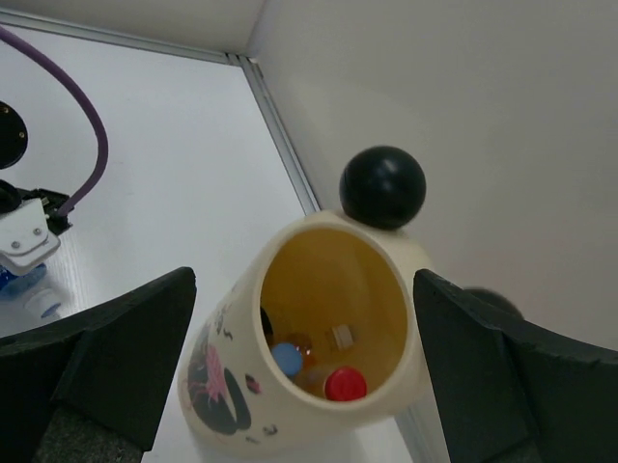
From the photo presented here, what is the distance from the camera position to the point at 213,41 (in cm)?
93.3

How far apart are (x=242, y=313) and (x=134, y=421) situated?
0.753 feet

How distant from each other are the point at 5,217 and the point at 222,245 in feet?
1.084

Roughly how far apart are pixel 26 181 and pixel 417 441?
714 millimetres

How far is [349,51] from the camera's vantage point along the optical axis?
70.6 centimetres

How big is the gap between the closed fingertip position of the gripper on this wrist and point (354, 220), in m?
0.178

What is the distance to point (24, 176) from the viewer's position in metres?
0.537

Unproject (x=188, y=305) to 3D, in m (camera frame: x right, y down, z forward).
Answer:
(-0.049, 0.029, 0.144)

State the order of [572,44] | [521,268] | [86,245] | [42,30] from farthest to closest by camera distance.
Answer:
[42,30], [86,245], [521,268], [572,44]

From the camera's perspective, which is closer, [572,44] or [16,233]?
[16,233]

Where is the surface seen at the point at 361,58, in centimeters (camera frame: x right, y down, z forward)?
(7.9, -30.8, 68.1)

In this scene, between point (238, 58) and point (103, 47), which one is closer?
point (103, 47)

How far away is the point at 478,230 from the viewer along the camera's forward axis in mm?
525

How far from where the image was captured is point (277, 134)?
2.824 ft

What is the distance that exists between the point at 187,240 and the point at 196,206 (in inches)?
2.80

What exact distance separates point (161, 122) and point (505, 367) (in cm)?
75.3

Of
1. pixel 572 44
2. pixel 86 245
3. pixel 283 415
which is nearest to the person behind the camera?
pixel 283 415

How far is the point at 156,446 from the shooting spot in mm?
444

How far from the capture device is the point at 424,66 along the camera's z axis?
1.887 ft

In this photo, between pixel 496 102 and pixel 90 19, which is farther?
pixel 90 19

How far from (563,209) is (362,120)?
0.369m

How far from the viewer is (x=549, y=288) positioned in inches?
17.95

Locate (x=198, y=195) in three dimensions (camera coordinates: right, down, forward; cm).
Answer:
(-20.9, -5.9, 66.5)

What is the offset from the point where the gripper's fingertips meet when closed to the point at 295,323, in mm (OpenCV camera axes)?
(-23, 108, 358)

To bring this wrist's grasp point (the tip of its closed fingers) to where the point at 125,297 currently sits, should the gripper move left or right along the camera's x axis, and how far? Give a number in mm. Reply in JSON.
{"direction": "left", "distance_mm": 50}

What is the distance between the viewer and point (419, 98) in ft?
1.923

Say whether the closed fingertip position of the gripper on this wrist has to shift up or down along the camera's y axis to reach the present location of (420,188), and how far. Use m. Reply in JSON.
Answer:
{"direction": "up", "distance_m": 0.052}
